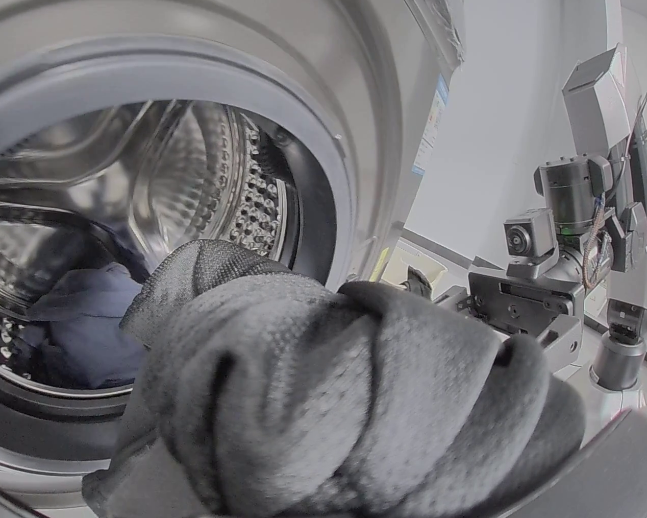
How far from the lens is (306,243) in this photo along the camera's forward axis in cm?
25.4

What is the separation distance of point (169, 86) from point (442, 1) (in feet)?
0.855

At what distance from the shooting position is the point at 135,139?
0.274 metres

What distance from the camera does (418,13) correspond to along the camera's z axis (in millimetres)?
158

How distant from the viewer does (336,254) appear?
24.4cm

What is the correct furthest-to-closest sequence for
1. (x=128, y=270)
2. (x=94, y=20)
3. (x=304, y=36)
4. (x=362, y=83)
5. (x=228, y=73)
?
1. (x=128, y=270)
2. (x=362, y=83)
3. (x=304, y=36)
4. (x=228, y=73)
5. (x=94, y=20)

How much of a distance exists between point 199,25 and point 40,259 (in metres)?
0.415

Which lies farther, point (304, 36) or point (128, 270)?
point (128, 270)

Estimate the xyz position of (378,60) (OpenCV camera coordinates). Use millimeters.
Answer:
(45, -134, 154)

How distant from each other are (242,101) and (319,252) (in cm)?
17.0

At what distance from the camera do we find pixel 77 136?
0.210 metres

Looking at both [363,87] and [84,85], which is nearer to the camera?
[84,85]

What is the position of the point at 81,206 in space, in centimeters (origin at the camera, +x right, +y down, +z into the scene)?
(-32.9, -5.9, 26.2)

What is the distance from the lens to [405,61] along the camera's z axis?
17.7 cm

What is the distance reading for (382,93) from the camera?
0.587ft

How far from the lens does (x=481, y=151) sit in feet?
6.516

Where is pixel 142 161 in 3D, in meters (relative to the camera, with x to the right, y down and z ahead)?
(-0.253, -0.132, 0.297)

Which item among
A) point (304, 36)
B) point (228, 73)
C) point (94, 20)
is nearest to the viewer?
point (94, 20)

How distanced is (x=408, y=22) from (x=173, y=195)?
391 millimetres

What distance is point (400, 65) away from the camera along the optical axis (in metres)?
0.175

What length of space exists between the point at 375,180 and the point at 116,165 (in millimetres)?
332

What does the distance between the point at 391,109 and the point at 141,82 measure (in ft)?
0.633

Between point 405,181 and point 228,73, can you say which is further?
point 405,181
